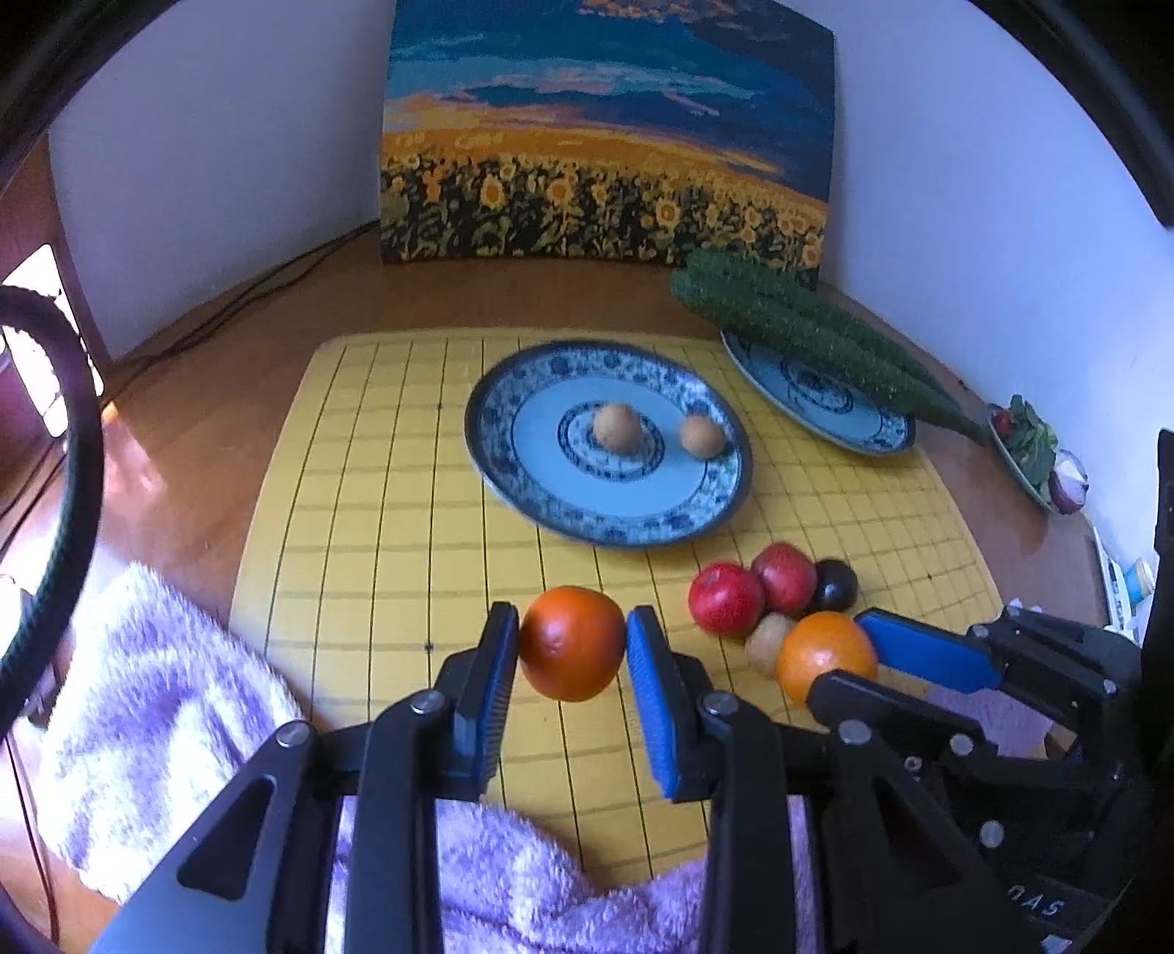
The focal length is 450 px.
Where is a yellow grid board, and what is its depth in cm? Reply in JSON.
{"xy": [381, 551], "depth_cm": 18.1}
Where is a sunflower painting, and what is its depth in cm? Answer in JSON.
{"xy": [633, 130], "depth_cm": 31.8}
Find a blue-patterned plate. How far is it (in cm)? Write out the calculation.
Position in the image: (532, 409)
Edges: (467, 406), (750, 481)
Span in the image = √((750 - 467)² + (481 - 406)²) = 293 px
True span ≈ 14.6 cm
Depth = focal length × true span / span in the image = 450 × 14.6 / 293 = 22.4 cm
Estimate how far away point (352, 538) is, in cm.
18.2
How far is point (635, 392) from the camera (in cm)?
25.7
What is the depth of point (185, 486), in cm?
18.6
